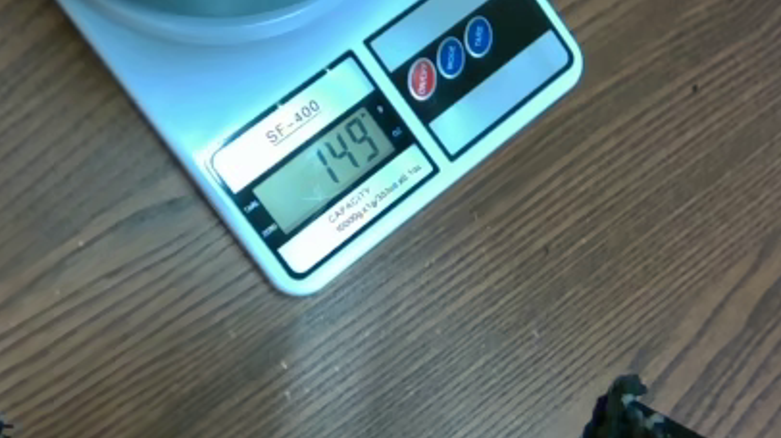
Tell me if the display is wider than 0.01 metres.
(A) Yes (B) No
(A)
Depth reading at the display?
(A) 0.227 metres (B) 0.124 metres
(A)
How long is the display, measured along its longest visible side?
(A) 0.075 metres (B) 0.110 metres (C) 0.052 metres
(C)
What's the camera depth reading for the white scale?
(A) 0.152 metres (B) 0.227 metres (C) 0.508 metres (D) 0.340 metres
(B)
